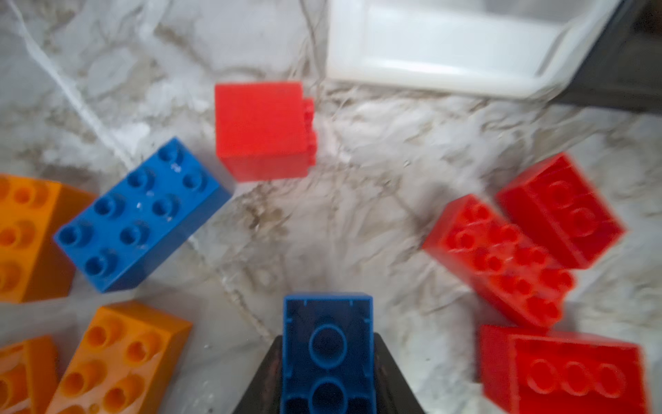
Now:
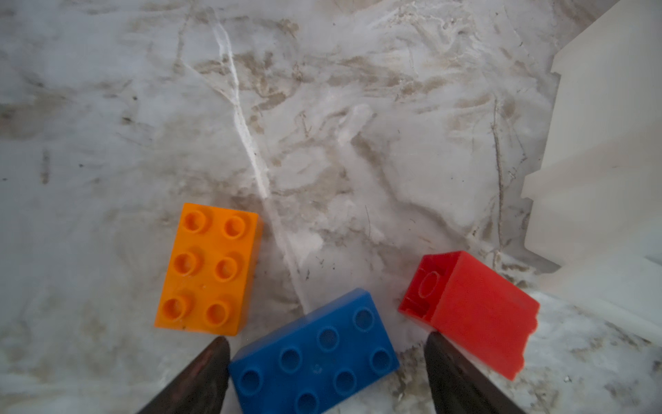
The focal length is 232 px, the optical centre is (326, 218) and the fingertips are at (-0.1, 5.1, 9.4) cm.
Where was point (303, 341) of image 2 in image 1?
[119, 190]
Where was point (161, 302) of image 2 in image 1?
out of view
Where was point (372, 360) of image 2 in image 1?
[183, 182]
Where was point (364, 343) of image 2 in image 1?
[176, 173]
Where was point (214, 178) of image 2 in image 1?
[23, 106]
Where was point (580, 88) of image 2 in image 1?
out of view
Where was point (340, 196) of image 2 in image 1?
[156, 83]
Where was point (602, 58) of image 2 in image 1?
out of view
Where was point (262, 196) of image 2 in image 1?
[77, 107]
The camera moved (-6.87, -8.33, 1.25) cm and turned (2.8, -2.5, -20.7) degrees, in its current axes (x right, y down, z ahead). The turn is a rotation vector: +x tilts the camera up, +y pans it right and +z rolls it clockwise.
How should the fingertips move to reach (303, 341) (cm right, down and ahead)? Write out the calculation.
Match in image 1: (119, 190)
Lens distortion: small
Corrected for the turn = (119, 190) rotated by (-2.8, 2.5, 20.7) degrees = (158, 136)
Parallax in y = 136 - 341 = -205 px
Pixels from centre = 136 - 218 = -82 px
Depth = (focal length · move down - pixels from centre · move ahead) / parallax = (232 · (-8.33) - (-82) · 1.25) / (-205) = (-1932.56 - (-102.5)) / (-205) = -1830.06 / (-205) = 8.9 cm
Right of the camera ≈ -0.9 cm
Down from the camera ≈ 4.4 cm
Offset = (right, down, depth) - fingertips = (-0.9, 4.4, 8.9) - (-0.1, 5.1, 9.4) = (-0.8, -0.7, -0.5) cm
Is that point where the fingertips would close? yes
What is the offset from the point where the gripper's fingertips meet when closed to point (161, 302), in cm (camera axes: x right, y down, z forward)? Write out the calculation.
Match in image 1: out of view, so can't triangulate
Depth ≈ 9.1 cm
Right of the camera ≈ -6.5 cm
Down from the camera ≈ 3.1 cm
Offset = (right, down, depth) - fingertips = (-6.5, 3.1, 9.1) - (-0.1, 5.1, 9.4) = (-6.4, -2.0, -0.3) cm
Is that point where the fingertips would close? no
